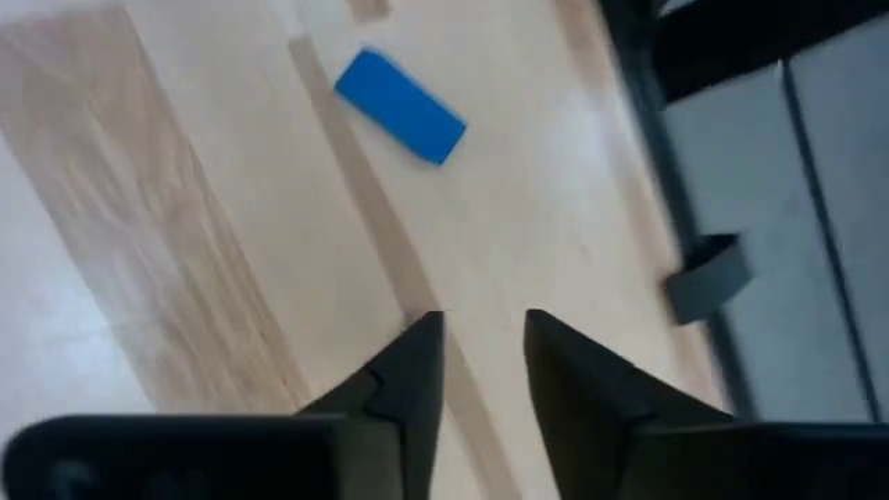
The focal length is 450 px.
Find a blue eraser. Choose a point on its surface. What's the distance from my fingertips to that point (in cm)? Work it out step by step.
Where the fingertips would meet: at (489, 332), depth ≈ 11.0 cm
Blue eraser: at (375, 85), depth ≈ 17.4 cm
Ahead = object depth − fingertip depth = 17.4 − 11.0 = 6.4 cm
Right of the fingertips ≈ -3.8 cm
Down from the fingertips ≈ -8.5 cm
Straight-line distance = √(ahead² + right² + down²) = √(6.4² + (-3.8)² + (-8.5)²) = 11.3 cm
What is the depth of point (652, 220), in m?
0.229
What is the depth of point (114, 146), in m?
0.146
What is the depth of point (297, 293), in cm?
16.8
